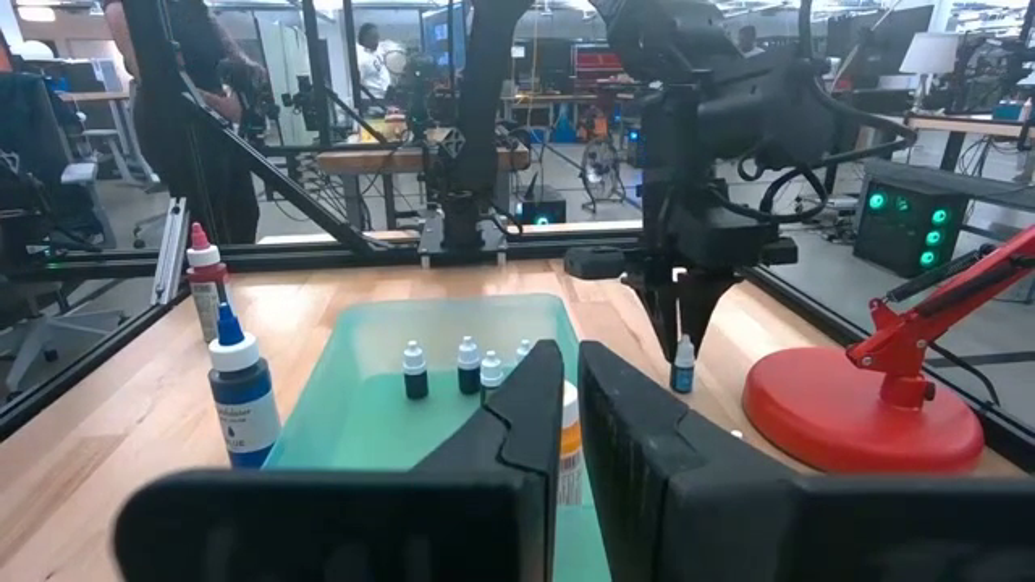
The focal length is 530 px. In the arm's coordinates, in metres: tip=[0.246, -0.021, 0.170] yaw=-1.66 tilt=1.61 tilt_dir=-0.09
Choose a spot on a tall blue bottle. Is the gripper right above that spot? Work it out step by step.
Tall blue bottle: at (238, 377)
Spot straight below the gripper: below the image
Gap right in the image ~ -0.162 m
Gap up in the image ~ 0.155 m
Image right, in the arm's axes = (cos(yaw), sin(yaw)) = (cos(-1.66), sin(-1.66)) = (-0.089, -0.996)
Image up, in the arm's axes = (-sin(yaw), cos(yaw)) = (0.996, -0.089)
Move = gap right * image right + gap up * image up = -0.162 * (-0.089, -0.996) + 0.155 * (0.996, -0.089) = (0.169, 0.148) m
Goal = tip + move = (0.246, -0.021) + (0.169, 0.148) = (0.415, 0.127) m
Distance to move = sqrt(0.169**2 + 0.148**2) = 0.225 m
Lined up (within 0.02 m)? 0.225 >= 0.02, so no
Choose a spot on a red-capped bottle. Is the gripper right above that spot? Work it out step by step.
Red-capped bottle: at (206, 274)
Spot straight below the gripper: below the image
Gap right in the image ~ -0.237 m
Gap up in the image ~ 0.265 m
Image right, in the arm's axes = (cos(yaw), sin(yaw)) = (cos(-1.66), sin(-1.66)) = (-0.089, -0.996)
Image up, in the arm's axes = (-sin(yaw), cos(yaw)) = (0.996, -0.089)
Move = gap right * image right + gap up * image up = -0.237 * (-0.089, -0.996) + 0.265 * (0.996, -0.089) = (0.285, 0.212) m
Goal = tip + move = (0.246, -0.021) + (0.285, 0.212) = (0.531, 0.191) m
Distance to move = sqrt(0.285**2 + 0.212**2) = 0.355 m
Lined up (within 0.02 m)? 0.355 >= 0.02, so no
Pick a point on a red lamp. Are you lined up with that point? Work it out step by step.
Red lamp: at (846, 406)
Spot straight below the gripper: below the image
Gap right in the image ~ 0.222 m
Gap up in the image ~ 0.229 m
Image right, in the arm's axes = (cos(yaw), sin(yaw)) = (cos(-1.66), sin(-1.66)) = (-0.089, -0.996)
Image up, in the arm's axes = (-sin(yaw), cos(yaw)) = (0.996, -0.089)
Move = gap right * image right + gap up * image up = 0.222 * (-0.089, -0.996) + 0.229 * (0.996, -0.089) = (0.208, -0.241) m
Goal = tip + move = (0.246, -0.021) + (0.208, -0.241) = (0.454, -0.262) m
Distance to move = sqrt(0.208**2 + (-0.241)**2) = 0.318 m
Lined up (within 0.02 m)? 0.318 >= 0.02, so no
